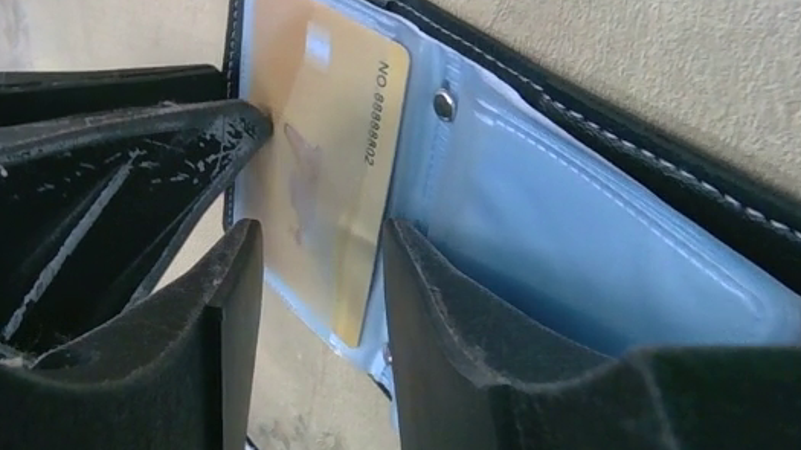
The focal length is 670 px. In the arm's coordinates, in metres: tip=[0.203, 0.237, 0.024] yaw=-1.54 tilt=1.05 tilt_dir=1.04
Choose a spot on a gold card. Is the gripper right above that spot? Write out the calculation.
Gold card: pixel (324, 78)
Going straight down, the gripper lands at: (364, 215)
Error right in the image ≈ -0.014 m
Error up in the image ≈ 0.029 m
Image right, in the arm's axes = (cos(yaw), sin(yaw)) = (cos(-1.54), sin(-1.54)) = (0.031, -1.000)
Image up, in the arm's axes = (-sin(yaw), cos(yaw)) = (1.000, 0.031)
Move = error right · image right + error up · image up = -0.014 · (0.031, -1.000) + 0.029 · (1.000, 0.031) = (0.029, 0.015) m
Goal = tip + move = (0.203, 0.237) + (0.029, 0.015) = (0.232, 0.252) m
Distance to move = √(0.029² + 0.015²) = 0.033 m
Lined up (within 0.02 m)? 0.033 ≥ 0.02, so no
